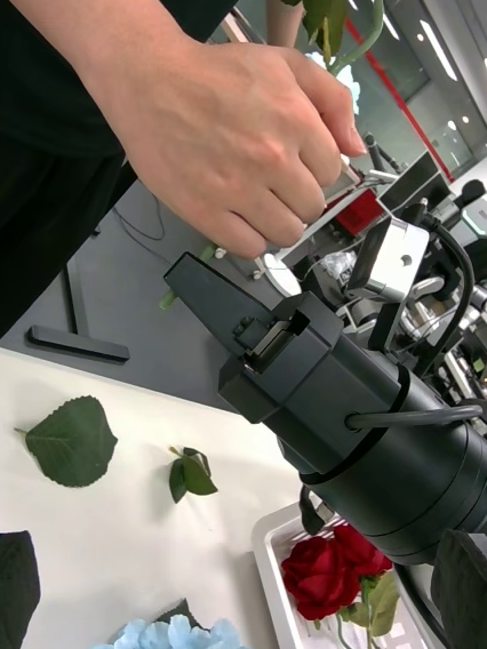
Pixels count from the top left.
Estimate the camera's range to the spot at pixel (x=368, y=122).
217.4 inches
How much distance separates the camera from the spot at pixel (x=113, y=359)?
67.7 inches
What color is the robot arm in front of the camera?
The arm is black.
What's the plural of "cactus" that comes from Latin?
Cacti
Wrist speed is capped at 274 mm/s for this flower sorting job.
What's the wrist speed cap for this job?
274 mm/s
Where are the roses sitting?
They're in the tray at the edge of the table.
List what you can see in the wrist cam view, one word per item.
Hand, gripper, leaves, flowers, table, box, cable
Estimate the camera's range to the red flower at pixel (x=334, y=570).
21.5 inches
